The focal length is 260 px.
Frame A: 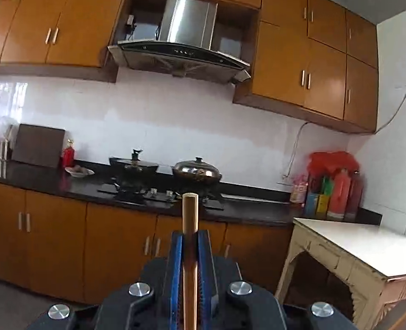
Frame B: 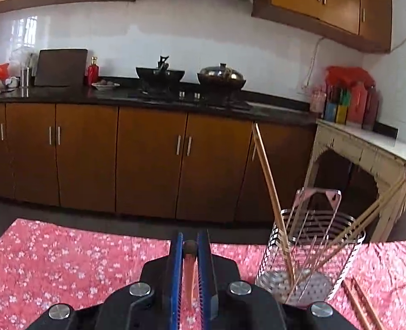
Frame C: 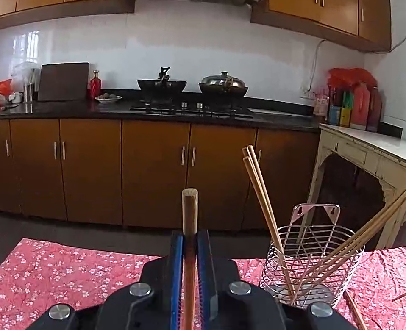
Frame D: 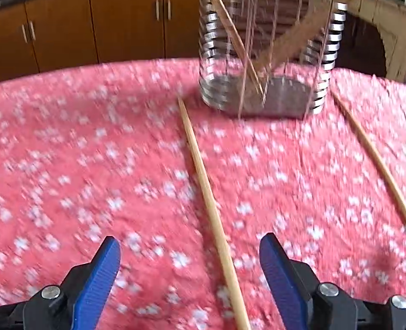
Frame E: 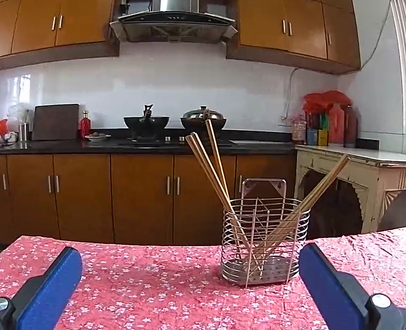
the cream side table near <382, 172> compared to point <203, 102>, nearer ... The cream side table near <382, 172>
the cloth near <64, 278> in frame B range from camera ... 32 cm
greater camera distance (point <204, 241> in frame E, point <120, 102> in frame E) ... Point <120, 102> in frame E
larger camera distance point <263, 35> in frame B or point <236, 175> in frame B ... Point <263, 35> in frame B
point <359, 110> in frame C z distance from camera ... 165 cm
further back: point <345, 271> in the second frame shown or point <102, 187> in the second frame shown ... Point <102, 187> in the second frame shown
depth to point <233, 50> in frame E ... 182 cm
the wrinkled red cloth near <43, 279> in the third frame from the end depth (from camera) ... 34 cm
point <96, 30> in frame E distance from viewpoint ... 152 cm
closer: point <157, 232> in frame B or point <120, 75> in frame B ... Point <157, 232> in frame B
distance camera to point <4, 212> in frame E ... 140 cm
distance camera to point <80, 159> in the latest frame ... 143 cm
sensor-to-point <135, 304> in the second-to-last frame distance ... 13 cm
